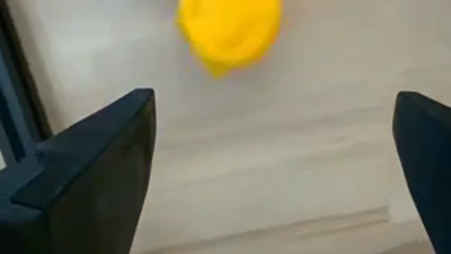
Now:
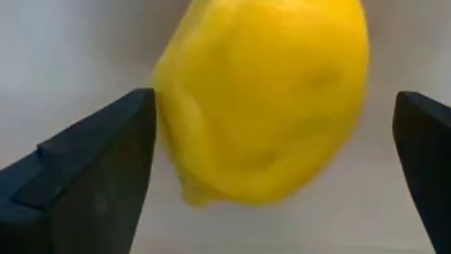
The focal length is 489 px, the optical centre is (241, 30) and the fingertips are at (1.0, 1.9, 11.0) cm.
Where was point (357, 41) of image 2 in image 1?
out of view
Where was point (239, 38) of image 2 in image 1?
out of view
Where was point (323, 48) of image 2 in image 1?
out of view
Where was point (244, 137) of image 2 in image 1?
[230, 32]
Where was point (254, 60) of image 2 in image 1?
out of view
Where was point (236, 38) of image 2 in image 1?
out of view
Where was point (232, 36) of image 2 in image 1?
out of view
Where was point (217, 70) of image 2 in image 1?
[201, 1]
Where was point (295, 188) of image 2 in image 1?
[266, 53]
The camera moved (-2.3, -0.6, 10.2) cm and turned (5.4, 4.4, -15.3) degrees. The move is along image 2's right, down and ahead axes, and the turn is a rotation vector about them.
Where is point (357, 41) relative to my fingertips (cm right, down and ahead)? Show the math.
In image 1: out of view, so can't triangulate
Depth by eye ~ 9.9 cm
Right of the camera = (x - centre x) * depth / focal length = (357 - 241) * 9.9 / 489 = 2.3 cm
Down from the camera = (y - centre y) * depth / focal length = (41 - 30) * 9.9 / 489 = 0.2 cm
Offset = (right, down, depth) - fingertips = (2.3, 0.2, 9.9) - (1.0, 1.9, 11.0) = (1.3, -1.7, -1.1) cm
If I closed now, would that point be between the fingertips? no
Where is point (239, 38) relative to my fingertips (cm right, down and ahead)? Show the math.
In image 1: out of view, so can't triangulate
Depth by eye ~ 9.5 cm
Right of the camera = (x - centre x) * depth / focal length = (239 - 241) * 9.5 / 489 = 0.0 cm
Down from the camera = (y - centre y) * depth / focal length = (38 - 30) * 9.5 / 489 = 0.2 cm
Offset = (right, down, depth) - fingertips = (0.0, 0.2, 9.5) - (1.0, 1.9, 11.0) = (-1.0, -1.7, -1.5) cm
If I closed now, would that point be between the fingertips? no
